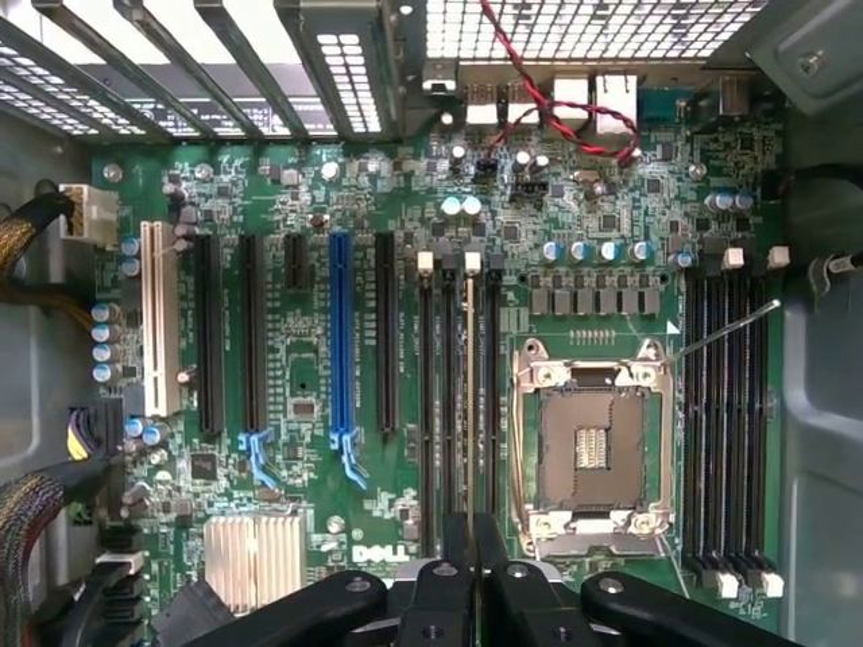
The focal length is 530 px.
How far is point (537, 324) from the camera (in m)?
0.250
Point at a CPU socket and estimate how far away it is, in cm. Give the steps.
Pixel: (592, 445)
Edge pixels: (591, 360), (591, 547)
Apparent size = 547 − 360 = 187 px
True size ≈ 8.7 cm
Depth = focal length × true size / apparent size = 530 × 8.7 / 187 = 24.7 cm
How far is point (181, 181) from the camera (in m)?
0.247
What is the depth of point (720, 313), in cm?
24.6
